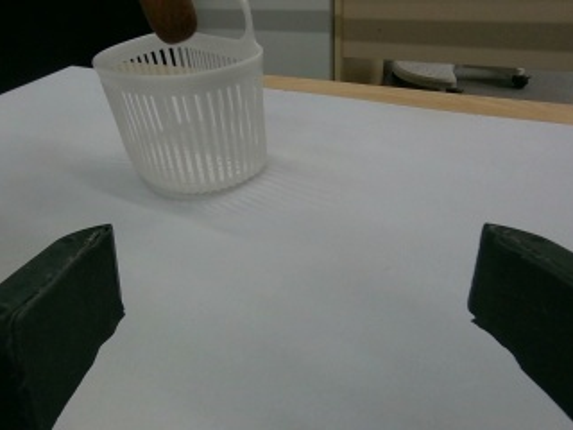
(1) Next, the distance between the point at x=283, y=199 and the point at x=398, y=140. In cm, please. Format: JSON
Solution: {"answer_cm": 12.6}
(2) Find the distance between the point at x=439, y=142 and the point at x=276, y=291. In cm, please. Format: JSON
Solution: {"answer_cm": 20.8}
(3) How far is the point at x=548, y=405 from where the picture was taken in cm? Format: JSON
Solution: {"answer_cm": 16.3}
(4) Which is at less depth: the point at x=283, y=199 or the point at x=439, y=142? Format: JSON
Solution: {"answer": "point at x=283, y=199"}
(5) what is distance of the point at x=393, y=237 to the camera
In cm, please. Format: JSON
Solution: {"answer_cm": 24.7}
